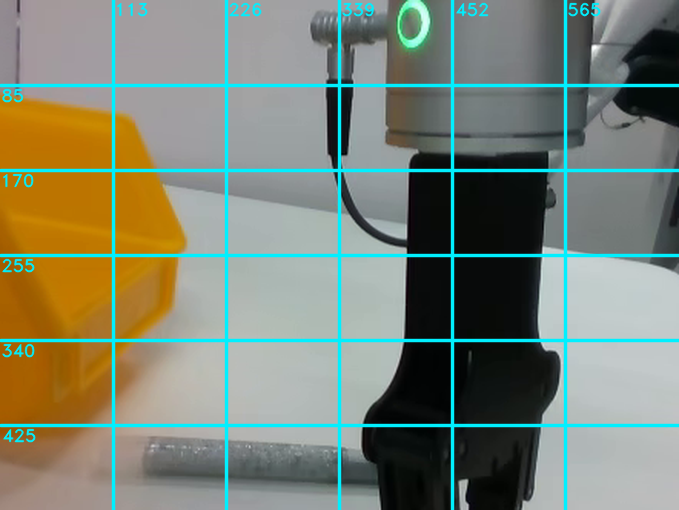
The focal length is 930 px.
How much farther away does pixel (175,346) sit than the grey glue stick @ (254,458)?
126 mm.

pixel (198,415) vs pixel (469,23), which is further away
Pixel (198,415).

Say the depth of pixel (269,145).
853 mm.

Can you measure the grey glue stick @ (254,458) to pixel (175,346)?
141 mm.

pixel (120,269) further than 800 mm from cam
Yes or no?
No.

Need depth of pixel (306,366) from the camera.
498 mm.

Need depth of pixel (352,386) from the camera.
482 mm.

